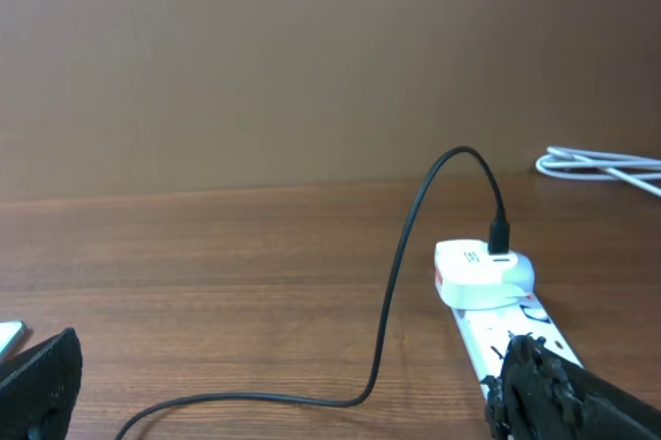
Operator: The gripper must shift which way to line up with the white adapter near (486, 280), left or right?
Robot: Right
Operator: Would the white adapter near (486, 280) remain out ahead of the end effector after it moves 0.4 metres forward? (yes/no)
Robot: No
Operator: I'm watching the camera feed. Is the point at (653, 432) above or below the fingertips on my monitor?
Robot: Below
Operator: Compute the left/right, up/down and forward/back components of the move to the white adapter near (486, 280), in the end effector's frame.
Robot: Right by 0.143 metres, down by 0.119 metres and forward by 0.196 metres
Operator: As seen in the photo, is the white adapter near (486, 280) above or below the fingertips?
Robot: Above
